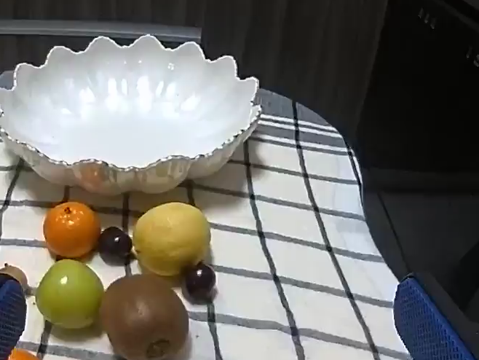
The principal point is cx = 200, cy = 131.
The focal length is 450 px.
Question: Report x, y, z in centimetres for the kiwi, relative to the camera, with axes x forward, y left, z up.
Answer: (25.9, 4.0, -10.6)

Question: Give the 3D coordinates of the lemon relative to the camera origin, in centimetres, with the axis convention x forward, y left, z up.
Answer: (32.3, 2.6, -6.9)

